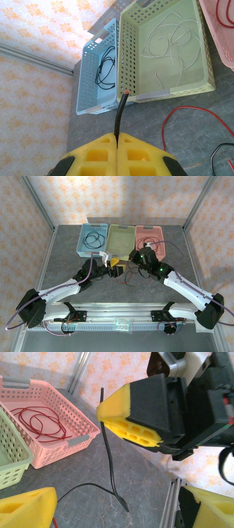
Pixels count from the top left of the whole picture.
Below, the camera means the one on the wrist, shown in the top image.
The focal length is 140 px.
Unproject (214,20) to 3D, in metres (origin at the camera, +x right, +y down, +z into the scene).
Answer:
(0.188, -0.130, 0.277)

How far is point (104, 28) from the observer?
0.509 meters

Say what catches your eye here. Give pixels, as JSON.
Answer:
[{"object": "whitish cable", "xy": [171, 40]}, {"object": "thick black cable", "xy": [119, 113]}, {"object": "loose red cable", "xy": [169, 115]}]

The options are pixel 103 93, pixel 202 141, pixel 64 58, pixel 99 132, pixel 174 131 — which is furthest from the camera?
pixel 64 58

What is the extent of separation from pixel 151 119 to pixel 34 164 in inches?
22.52

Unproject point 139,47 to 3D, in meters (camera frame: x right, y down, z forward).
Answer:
(0.069, -0.128, 0.462)

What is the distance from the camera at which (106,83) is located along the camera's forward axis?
546 mm

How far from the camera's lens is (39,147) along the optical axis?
0.647 m

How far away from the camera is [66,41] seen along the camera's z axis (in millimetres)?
676

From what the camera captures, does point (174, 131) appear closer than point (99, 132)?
Yes

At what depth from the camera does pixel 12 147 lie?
1.909 ft

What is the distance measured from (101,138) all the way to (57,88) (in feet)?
2.625

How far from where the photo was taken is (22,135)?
24.43 inches

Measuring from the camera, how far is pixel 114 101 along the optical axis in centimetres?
36.1

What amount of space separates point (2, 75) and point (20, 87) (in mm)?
89

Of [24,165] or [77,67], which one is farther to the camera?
[77,67]

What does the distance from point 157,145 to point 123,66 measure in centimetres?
22.1

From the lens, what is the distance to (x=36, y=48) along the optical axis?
0.707 meters
